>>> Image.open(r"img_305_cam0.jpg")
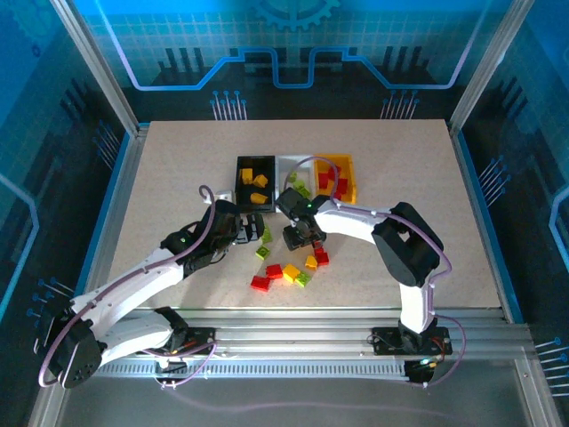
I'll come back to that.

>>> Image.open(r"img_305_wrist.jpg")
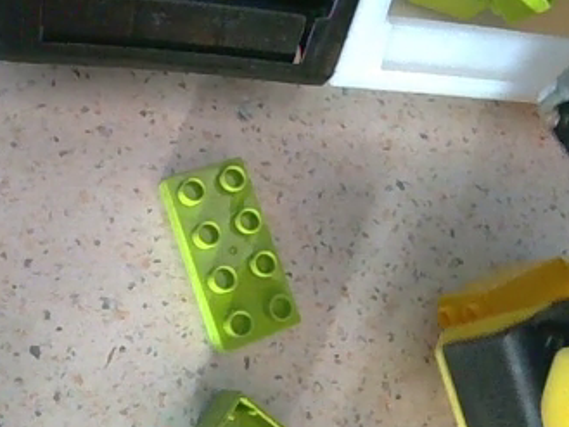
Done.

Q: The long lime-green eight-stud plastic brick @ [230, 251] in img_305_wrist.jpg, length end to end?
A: Approx. 2.4 in
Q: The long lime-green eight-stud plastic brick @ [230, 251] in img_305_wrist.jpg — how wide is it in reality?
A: Approx. 1.3 in
